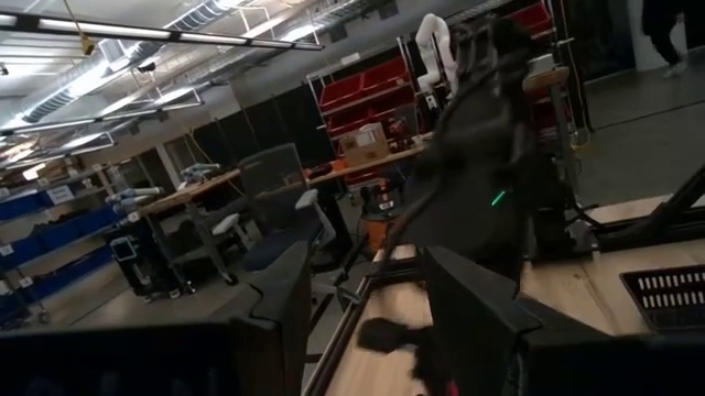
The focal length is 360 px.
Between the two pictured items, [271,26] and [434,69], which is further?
[271,26]

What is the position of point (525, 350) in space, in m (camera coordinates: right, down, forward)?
(0.028, 0.025, 0.059)

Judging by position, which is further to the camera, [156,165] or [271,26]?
[156,165]

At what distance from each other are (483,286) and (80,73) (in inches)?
218.66

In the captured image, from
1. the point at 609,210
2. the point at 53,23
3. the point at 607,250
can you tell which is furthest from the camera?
the point at 53,23

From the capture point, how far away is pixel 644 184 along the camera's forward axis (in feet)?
7.635

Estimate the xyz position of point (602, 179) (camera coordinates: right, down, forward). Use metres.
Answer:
(1.833, -0.162, 2.622)

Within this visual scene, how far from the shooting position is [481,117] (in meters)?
0.292

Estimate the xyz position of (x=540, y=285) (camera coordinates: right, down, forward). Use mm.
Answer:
(301, 136, 575)

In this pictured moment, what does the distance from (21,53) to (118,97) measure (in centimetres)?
116.4

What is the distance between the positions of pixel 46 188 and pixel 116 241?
188.9cm

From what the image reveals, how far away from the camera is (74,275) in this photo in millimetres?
4412

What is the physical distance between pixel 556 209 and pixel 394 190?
2116 mm

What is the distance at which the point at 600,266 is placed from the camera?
0.564 meters

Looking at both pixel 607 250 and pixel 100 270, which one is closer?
pixel 607 250

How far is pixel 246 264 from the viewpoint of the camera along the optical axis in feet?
7.341

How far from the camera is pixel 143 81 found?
4.904 m

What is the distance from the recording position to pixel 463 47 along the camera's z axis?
38.1cm

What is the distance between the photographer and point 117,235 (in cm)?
364.9

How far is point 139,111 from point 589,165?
5.602 m

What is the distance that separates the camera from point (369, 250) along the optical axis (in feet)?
9.399

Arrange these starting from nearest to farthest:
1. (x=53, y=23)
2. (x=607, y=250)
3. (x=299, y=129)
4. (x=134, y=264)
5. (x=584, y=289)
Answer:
(x=584, y=289)
(x=607, y=250)
(x=53, y=23)
(x=134, y=264)
(x=299, y=129)

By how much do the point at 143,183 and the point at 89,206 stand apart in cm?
73.4
